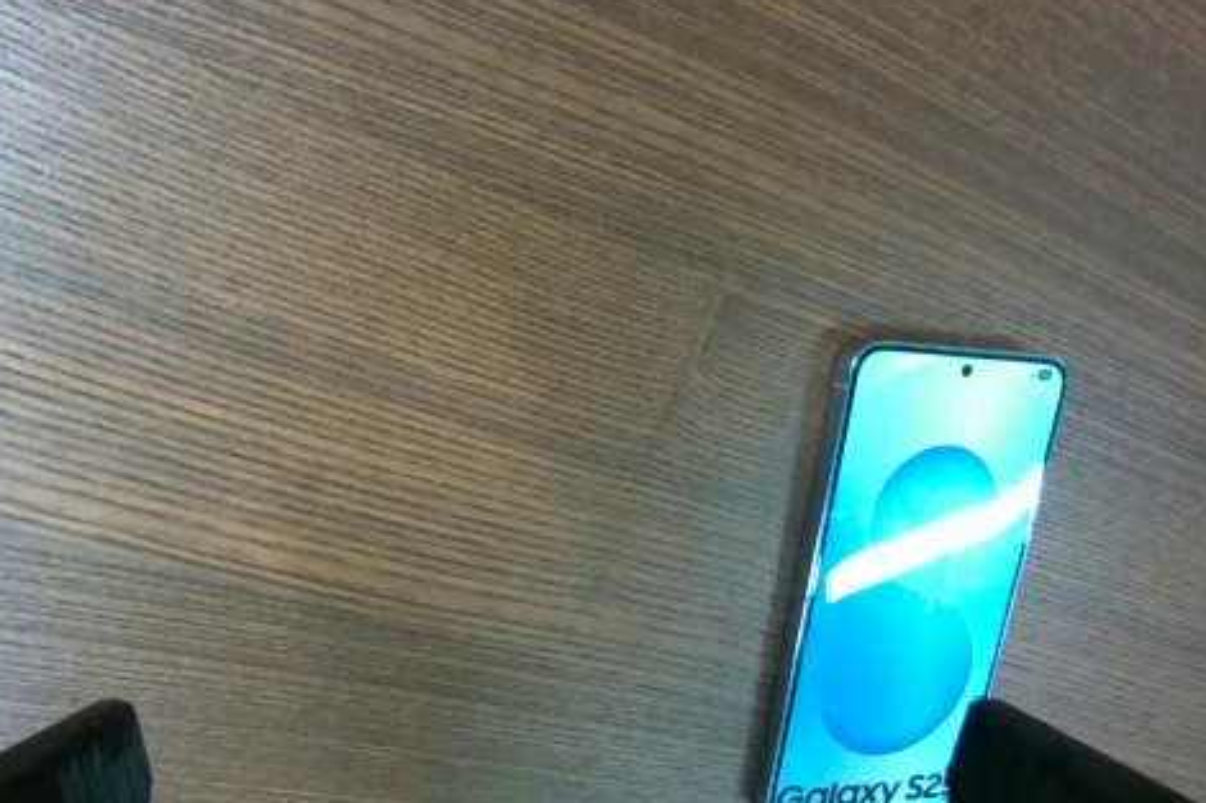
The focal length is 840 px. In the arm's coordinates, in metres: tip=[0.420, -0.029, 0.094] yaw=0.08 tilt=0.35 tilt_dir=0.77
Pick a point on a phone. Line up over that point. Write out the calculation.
Phone: at (909, 568)
Spot straight below the gripper: (428, 490)
Gap right in the picture ≈ 0.132 m
Gap up in the picture ≈ -0.030 m
Picture right, in the arm's axes = (cos(yaw), sin(yaw)) = (cos(0.08), sin(0.08)) = (0.997, 0.080)
Picture up, in the arm's axes = (-sin(yaw), cos(yaw)) = (-0.080, 0.997)
Move = gap right × picture right + gap up × picture up = 0.132 × (0.997, 0.080) + (-0.030) × (-0.080, 0.997) = (0.134, -0.019) m
Goal = tip + move = (0.420, -0.029) + (0.134, -0.019) = (0.554, -0.048) m
Distance to move = √(0.134² + (-0.019)²) = 0.135 m
Lined up already (within 0.02 m)? 0.135 ≥ 0.02, so no
